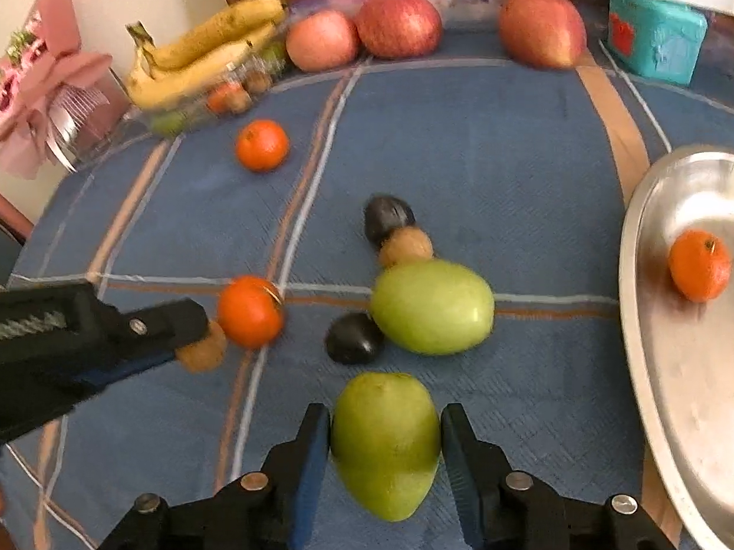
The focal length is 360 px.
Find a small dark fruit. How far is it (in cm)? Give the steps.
Location: (355, 339)
Edges: (354, 312), (354, 364)
Apparent size = 364 - 312 = 52 px
Real size ≈ 2.2 cm
Depth = focal length * real size / apparent size = 360 * 2.2 / 52 = 15.2 cm
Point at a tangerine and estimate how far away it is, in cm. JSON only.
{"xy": [263, 140], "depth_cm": 21.9}
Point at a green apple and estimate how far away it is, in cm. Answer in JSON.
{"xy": [384, 430], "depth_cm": 10.7}
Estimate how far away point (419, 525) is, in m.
0.131
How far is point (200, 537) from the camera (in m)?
0.062
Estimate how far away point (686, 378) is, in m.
0.121
